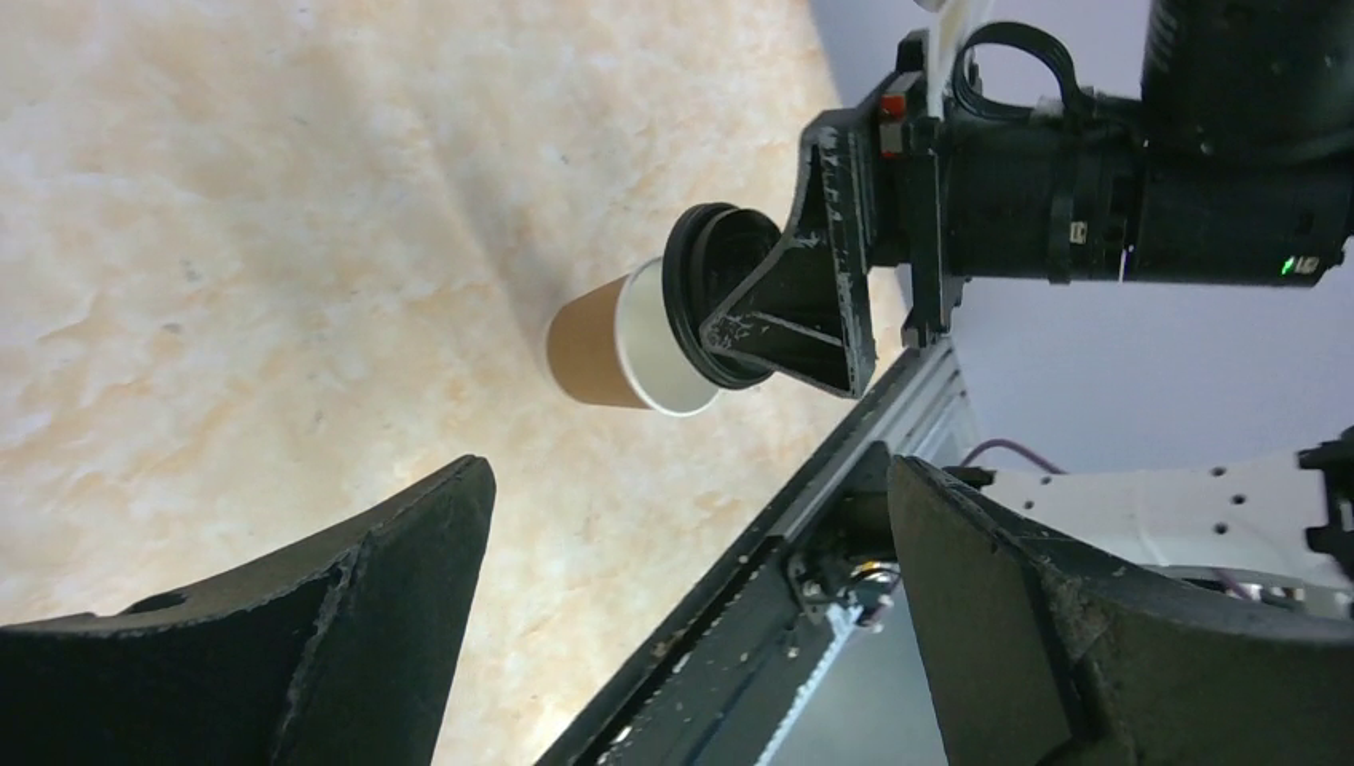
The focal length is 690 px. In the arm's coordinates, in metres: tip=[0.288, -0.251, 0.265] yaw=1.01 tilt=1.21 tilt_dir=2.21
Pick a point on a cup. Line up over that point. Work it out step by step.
Cup: pixel (613, 351)
Going straight down, the gripper lands at: (322, 495)
Gap right in the picture ≈ 0.105 m
Gap up in the picture ≈ 0.072 m
Picture right, in the arm's axes = (cos(yaw), sin(yaw)) = (cos(1.01), sin(1.01)) = (0.532, 0.847)
Picture up, in the arm's axes = (-sin(yaw), cos(yaw)) = (-0.847, 0.532)
Move = gap right × picture right + gap up × picture up = 0.105 × (0.532, 0.847) + 0.072 × (-0.847, 0.532) = (-0.005, 0.127) m
Target = tip + move = (0.288, -0.251) + (-0.005, 0.127) = (0.283, -0.124) m
Distance to move = √((-0.005)² + 0.127²) = 0.127 m
Lined up already (within 0.02 m)? 0.127 ≥ 0.02, so no
